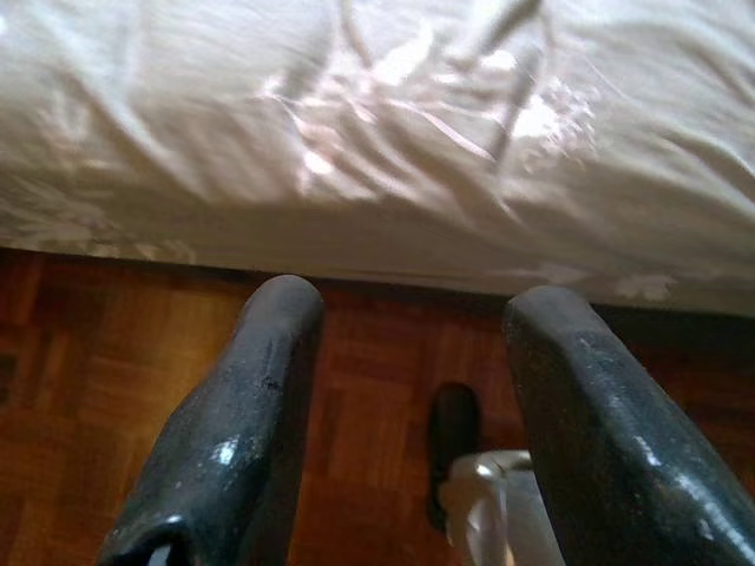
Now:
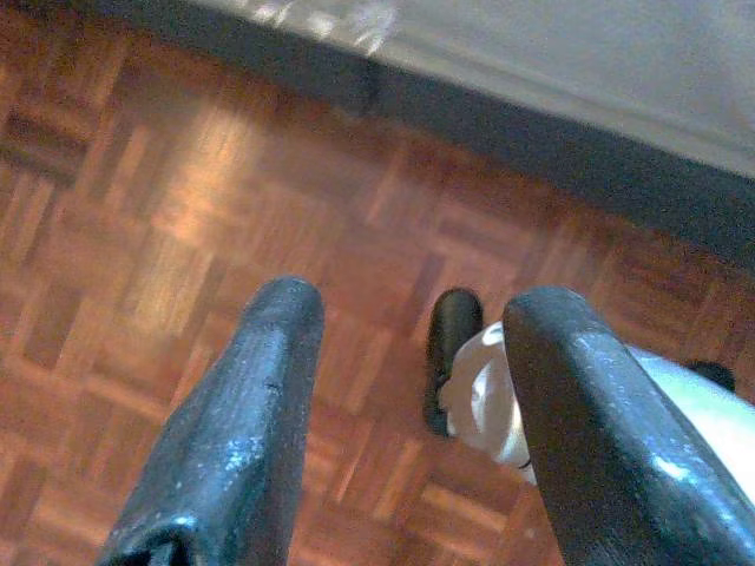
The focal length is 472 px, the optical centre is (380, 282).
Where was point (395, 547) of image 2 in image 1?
out of view
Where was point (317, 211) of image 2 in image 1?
hidden
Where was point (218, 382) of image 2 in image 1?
on the gripper
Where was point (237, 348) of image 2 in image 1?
on the gripper
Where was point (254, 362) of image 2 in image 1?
on the gripper
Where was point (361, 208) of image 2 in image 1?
hidden
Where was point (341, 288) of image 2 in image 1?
hidden
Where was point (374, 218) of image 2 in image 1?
hidden
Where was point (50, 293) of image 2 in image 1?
out of view
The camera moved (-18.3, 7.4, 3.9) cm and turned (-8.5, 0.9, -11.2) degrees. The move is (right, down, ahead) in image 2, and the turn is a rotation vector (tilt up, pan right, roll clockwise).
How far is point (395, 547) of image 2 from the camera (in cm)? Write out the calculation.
Same point in image 1: out of view, so can't triangulate
Estimated depth ≈ 70.4 cm
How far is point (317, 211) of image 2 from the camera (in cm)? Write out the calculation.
Same point in image 1: hidden, so can't triangulate
Estimated depth ≈ 70.2 cm
